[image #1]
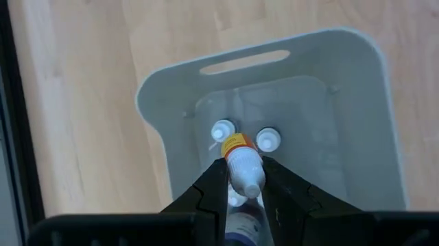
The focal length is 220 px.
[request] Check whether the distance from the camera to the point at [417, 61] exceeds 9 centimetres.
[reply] yes
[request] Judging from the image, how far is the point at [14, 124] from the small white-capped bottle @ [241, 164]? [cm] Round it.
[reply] They're about 31 centimetres apart.
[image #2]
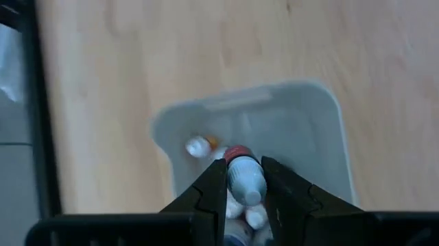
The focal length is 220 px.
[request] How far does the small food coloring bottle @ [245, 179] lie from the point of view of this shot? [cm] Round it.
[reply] It's roughly 9 centimetres from the lens.
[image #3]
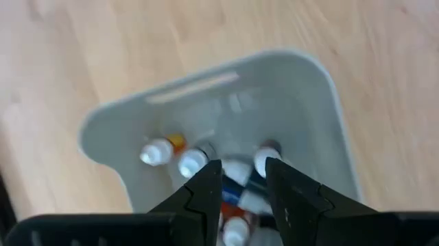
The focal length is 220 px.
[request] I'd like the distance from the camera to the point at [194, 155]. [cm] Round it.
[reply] 15 centimetres or so.
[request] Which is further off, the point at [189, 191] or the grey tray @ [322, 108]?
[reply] I think the grey tray @ [322, 108].
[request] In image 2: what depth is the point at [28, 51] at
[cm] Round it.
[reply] It's about 29 centimetres away.
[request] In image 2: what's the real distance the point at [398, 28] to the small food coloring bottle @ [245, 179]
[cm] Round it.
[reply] Best guess: 20 centimetres.
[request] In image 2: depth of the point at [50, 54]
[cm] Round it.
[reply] I'd estimate 29 centimetres.
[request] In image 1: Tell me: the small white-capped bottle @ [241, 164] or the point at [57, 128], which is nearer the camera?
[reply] It looks like the small white-capped bottle @ [241, 164] is nearer.
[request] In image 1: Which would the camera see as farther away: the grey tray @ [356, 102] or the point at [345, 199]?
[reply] It would be the point at [345, 199].
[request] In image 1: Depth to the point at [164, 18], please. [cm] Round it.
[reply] Roughly 22 centimetres.
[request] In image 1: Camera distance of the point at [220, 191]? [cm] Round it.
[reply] The depth is 7 centimetres.
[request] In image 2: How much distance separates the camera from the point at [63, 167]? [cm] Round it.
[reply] About 29 centimetres.
